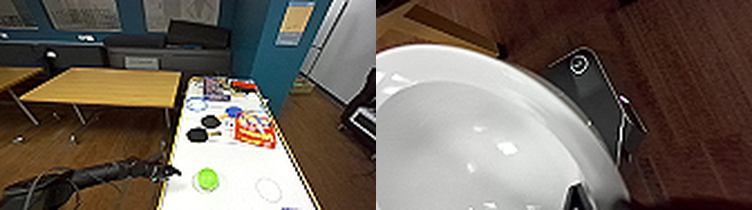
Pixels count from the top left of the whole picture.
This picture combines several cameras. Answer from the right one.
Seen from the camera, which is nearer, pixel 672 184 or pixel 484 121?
pixel 484 121

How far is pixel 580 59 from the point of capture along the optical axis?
1.949 ft

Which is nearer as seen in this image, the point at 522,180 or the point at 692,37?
the point at 522,180

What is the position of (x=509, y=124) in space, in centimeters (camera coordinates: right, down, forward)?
(-4.9, 1.7, 18.3)

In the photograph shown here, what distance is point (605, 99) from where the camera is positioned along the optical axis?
547 millimetres

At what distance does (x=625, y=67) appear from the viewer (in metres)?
0.816

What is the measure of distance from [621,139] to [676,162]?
359 millimetres

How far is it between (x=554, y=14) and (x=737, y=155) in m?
0.917

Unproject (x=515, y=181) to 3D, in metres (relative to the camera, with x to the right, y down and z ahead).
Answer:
(-0.044, 0.071, 0.187)

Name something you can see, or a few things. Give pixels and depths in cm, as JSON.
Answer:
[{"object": "large glossy white bowl", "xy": [466, 139], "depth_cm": 18.5}]

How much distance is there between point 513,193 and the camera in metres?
0.187

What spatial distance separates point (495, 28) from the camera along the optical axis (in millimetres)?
1131

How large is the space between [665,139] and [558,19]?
704mm

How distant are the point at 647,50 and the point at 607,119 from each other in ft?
1.340

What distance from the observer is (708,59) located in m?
0.705

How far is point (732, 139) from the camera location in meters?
0.674

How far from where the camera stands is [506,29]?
109.4 centimetres
